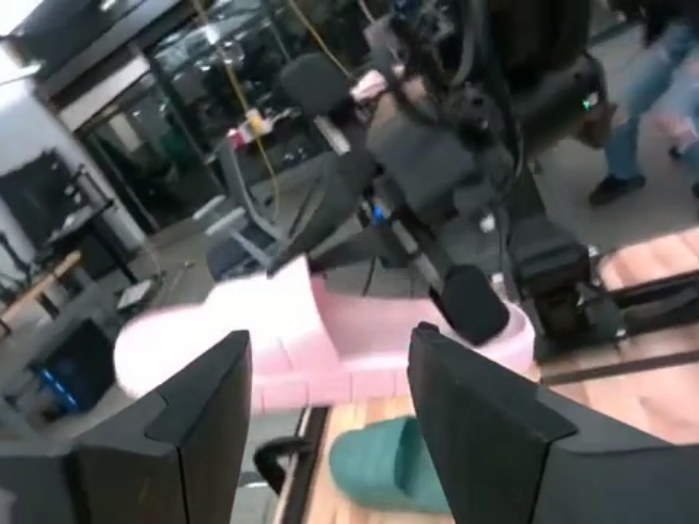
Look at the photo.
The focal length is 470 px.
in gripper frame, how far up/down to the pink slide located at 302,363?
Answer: 79 millimeters down
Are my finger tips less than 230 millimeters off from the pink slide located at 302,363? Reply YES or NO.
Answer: YES
